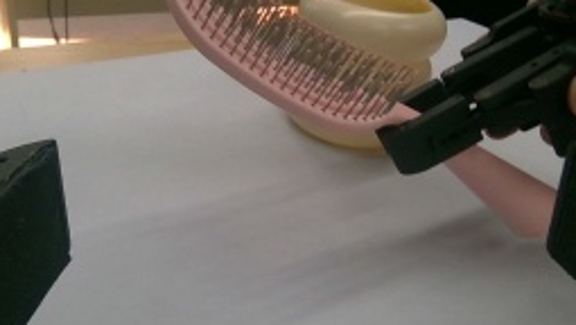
<question>Is the point at (86, 123) more remote from the camera than the point at (134, 292)?</question>
<answer>yes</answer>
<question>From this vantage point, how far off is the point at (531, 39)? Measure in inches.</question>
<answer>about 9.5 inches</answer>
<question>Give me the direct distance from the point at (522, 118) to the point at (531, 39). Measure in inches.</question>
<answer>about 2.1 inches</answer>
